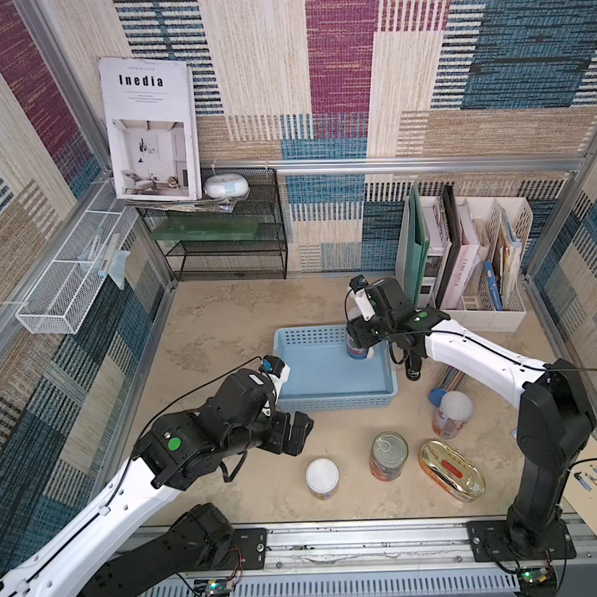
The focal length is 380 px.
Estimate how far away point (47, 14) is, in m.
0.718
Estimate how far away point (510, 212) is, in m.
1.049
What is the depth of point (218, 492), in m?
0.825
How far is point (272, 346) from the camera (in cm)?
95.9
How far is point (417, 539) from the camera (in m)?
0.771
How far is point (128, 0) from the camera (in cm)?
70.3
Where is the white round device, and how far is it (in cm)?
(222, 185), 87.0 cm
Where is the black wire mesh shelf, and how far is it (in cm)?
(263, 257), 121.4 cm
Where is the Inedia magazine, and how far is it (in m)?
(153, 120), 0.783 m
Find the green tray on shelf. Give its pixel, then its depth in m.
(224, 228), 1.036 m
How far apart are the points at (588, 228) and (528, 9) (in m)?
0.535
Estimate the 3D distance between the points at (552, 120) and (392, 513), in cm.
97.0
